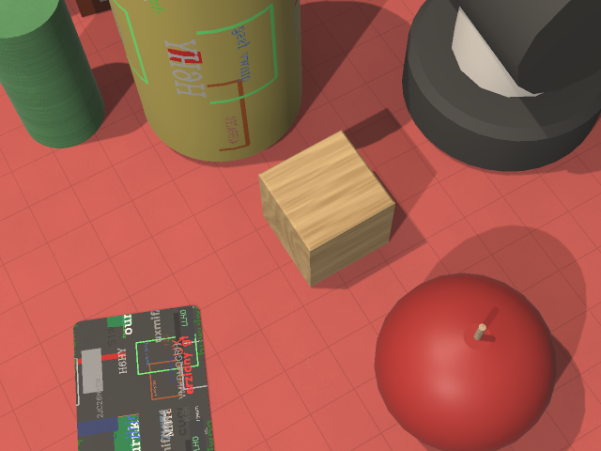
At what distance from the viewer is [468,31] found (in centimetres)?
37.3

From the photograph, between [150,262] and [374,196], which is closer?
[374,196]

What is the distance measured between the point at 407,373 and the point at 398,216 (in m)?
0.10

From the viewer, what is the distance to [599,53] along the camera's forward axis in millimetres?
352

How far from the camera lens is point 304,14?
45.3 centimetres

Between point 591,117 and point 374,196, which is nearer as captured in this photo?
point 374,196

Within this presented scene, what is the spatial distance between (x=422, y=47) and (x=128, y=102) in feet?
0.47

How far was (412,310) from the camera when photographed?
1.075 feet

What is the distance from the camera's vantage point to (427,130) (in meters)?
0.41

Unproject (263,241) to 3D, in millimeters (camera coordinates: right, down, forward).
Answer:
(-17, 7, 399)

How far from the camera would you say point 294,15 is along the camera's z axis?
35.5 centimetres

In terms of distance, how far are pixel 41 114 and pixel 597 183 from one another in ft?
0.83

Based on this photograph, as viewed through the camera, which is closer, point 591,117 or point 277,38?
point 277,38

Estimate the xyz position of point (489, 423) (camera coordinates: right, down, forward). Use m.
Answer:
(0.066, 0.069, 0.313)

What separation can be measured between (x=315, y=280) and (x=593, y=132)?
0.15 meters

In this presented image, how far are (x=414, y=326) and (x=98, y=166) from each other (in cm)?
17.7

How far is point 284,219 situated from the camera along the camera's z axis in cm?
36.8

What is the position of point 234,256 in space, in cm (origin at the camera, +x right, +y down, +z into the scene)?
(-2.9, 1.4, 39.7)

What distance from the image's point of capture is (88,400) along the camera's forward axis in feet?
1.21

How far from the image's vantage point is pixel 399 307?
13.23 inches

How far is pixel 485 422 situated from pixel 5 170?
24.6cm
